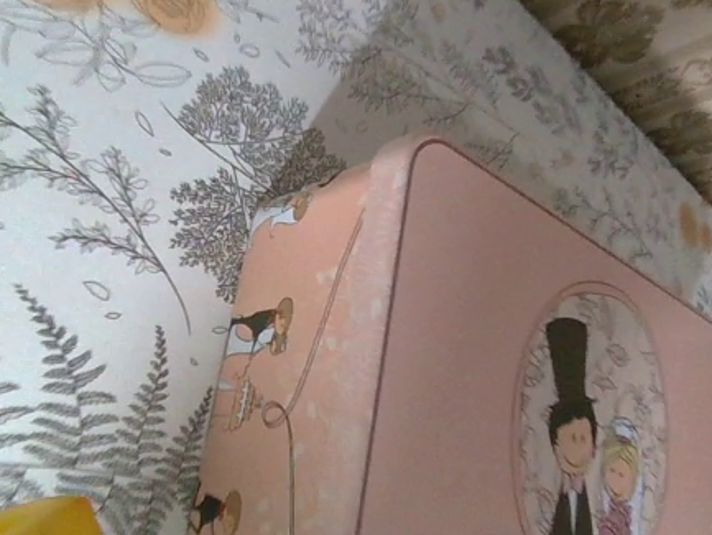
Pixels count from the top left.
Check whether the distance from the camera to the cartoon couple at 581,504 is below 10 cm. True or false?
false

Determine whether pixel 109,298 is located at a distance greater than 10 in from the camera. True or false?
false

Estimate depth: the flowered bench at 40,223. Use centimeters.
20.1

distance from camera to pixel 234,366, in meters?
0.224

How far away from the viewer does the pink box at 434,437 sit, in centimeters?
17.6

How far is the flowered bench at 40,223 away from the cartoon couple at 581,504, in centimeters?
20.2

